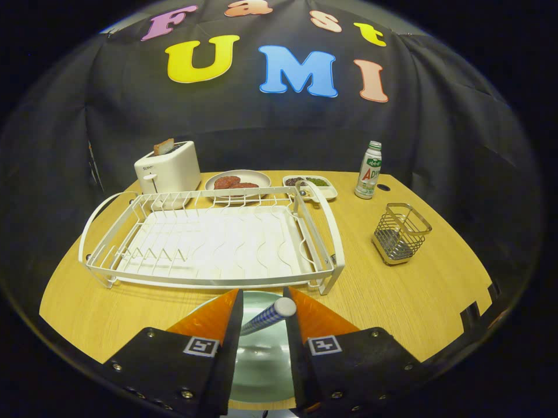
Measured from the camera, the spot at pixel (362, 97) is 706 mm away.
The pale green plate near (261, 354) lies at roughly 168 mm from the camera.
The pale green plate near (261, 354) lies at a distance from the toaster near (168, 168) of about 453 mm.
Comparing the empty white dish rack near (214, 241) with the spot at pixel (407, 114), the nearer to the camera is the empty white dish rack near (214, 241).
Relative to the camera, the bottle near (369, 170) sits at a depth of 514 mm.
